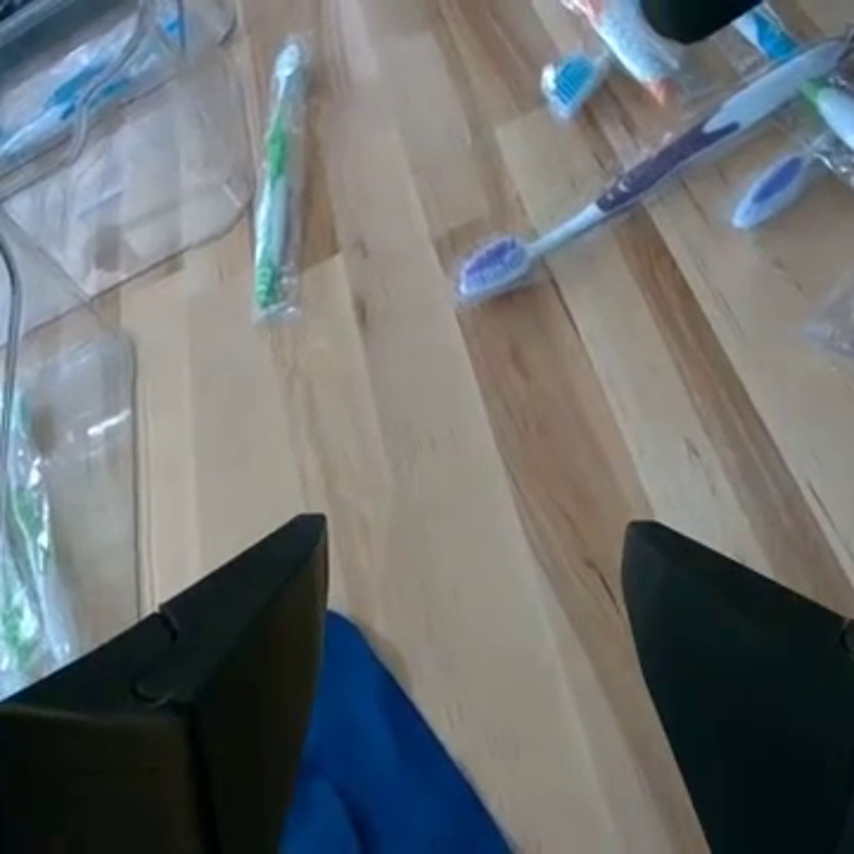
Operator: Which way should the lone green brush seen at [276, 176] slide to reach the farther side edge of the photo, right or left?
Robot: Right.
Operator: If a grasp were aimed at the exact centre of this view, on which side of the gripper would the lone green brush seen at [276, 176] be, right or left?
Robot: Left.
